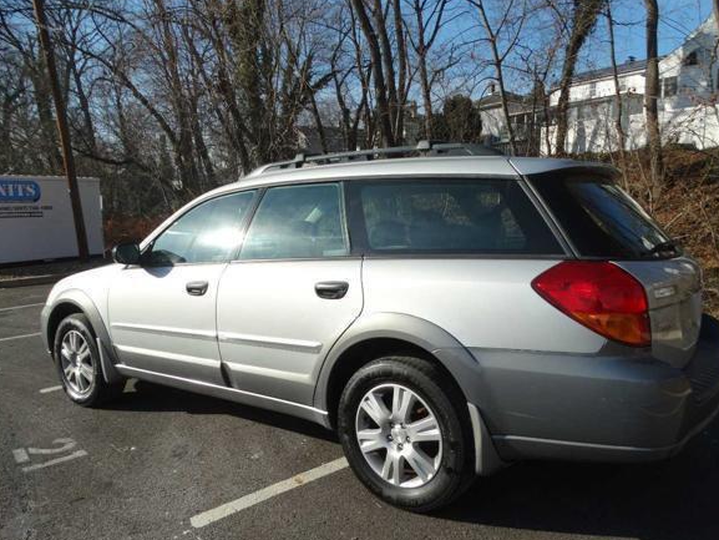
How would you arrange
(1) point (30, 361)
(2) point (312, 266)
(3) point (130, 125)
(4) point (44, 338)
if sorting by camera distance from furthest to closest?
(3) point (130, 125) → (1) point (30, 361) → (4) point (44, 338) → (2) point (312, 266)

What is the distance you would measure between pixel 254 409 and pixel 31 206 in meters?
13.6

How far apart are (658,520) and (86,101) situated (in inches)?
964

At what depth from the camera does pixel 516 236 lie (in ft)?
8.63

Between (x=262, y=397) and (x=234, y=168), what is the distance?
1176 centimetres

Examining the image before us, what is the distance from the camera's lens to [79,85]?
23794 mm

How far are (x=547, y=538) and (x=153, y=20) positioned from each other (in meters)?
11.9

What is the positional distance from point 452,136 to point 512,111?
151 cm

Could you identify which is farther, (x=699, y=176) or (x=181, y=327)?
(x=699, y=176)

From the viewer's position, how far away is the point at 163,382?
158 inches

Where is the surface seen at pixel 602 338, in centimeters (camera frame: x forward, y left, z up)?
(232, -98, -28)

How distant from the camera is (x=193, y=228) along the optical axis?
3.99 meters

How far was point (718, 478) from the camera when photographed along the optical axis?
305cm

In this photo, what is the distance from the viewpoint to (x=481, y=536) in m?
2.60

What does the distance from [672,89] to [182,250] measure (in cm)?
1407

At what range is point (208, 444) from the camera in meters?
3.75

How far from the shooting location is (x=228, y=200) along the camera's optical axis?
12.7ft

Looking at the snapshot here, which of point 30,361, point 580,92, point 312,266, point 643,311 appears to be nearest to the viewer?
point 643,311

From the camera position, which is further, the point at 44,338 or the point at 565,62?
the point at 565,62

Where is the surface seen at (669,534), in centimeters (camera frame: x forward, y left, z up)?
(256, -138, -118)

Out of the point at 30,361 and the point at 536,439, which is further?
the point at 30,361

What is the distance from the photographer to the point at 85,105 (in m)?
22.8

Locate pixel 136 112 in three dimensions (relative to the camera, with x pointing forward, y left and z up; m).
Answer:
(16.48, 6.29, 4.43)
